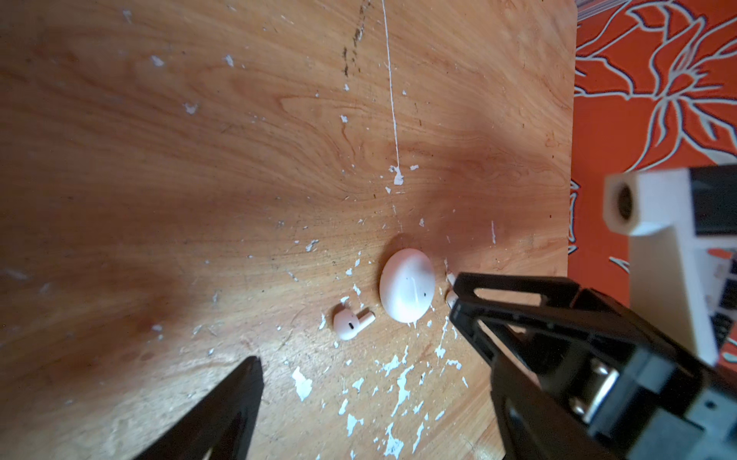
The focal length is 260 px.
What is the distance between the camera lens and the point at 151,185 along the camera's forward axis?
0.334 ft

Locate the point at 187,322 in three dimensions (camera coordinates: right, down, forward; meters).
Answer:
(-0.081, 0.041, 0.111)

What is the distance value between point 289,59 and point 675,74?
73.6cm

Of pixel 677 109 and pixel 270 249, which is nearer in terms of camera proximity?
pixel 270 249

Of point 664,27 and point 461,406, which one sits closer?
point 461,406

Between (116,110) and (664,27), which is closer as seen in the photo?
(116,110)

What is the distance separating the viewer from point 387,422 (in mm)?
198

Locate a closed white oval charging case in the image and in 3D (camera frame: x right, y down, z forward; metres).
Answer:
[407, 285], at (0.022, 0.040, 0.175)

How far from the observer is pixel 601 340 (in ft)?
0.398

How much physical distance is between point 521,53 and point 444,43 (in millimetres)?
190

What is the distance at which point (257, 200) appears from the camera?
5.07 inches

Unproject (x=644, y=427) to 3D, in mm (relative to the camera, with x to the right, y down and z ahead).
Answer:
(112, 81, 107)

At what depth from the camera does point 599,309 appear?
5.98 inches

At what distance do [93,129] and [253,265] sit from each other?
0.074 meters

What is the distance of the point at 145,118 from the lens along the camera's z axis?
10.0 centimetres

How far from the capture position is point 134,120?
0.321ft

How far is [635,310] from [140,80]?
0.268m

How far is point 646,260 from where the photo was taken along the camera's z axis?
14.0cm
